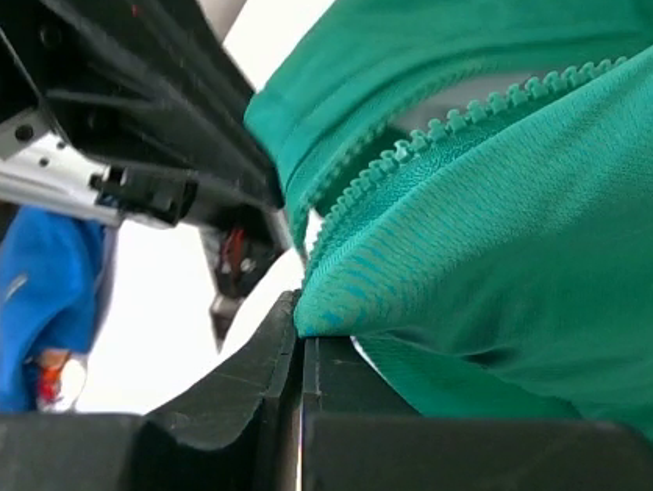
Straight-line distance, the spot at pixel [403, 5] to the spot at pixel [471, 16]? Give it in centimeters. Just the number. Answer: 1.9
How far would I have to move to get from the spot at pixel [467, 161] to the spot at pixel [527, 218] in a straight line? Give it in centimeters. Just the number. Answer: 1.7
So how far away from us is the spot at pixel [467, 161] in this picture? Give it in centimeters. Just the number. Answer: 12.8
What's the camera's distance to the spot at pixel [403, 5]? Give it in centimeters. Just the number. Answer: 15.3
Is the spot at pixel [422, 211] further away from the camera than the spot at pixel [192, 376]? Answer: no
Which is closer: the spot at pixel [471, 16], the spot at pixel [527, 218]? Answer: spot at pixel [527, 218]
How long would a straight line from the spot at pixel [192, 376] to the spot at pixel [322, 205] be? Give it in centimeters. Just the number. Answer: 52.2
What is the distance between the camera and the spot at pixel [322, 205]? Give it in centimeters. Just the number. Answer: 14.1
